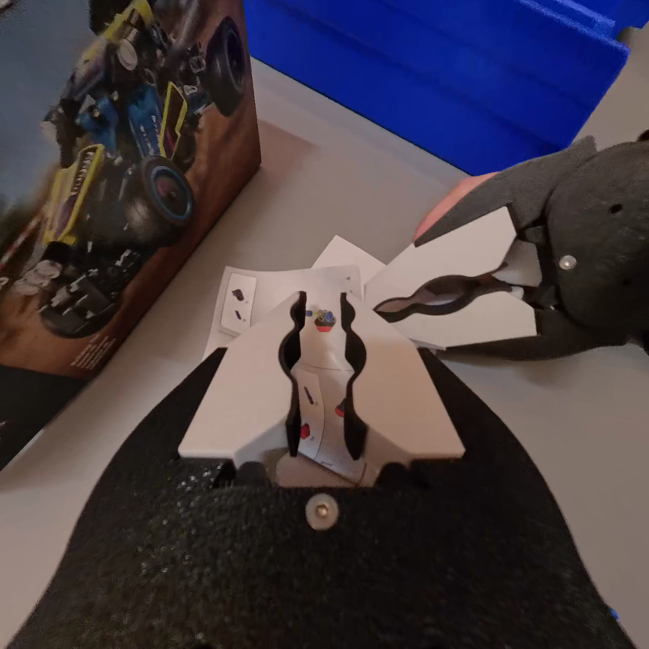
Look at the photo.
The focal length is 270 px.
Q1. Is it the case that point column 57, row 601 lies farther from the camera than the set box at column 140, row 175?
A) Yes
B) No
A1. B

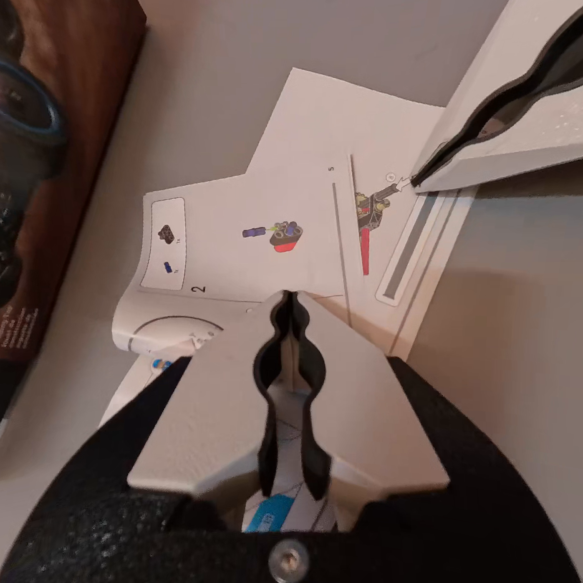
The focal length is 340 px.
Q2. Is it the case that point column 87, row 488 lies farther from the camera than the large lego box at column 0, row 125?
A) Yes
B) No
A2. B

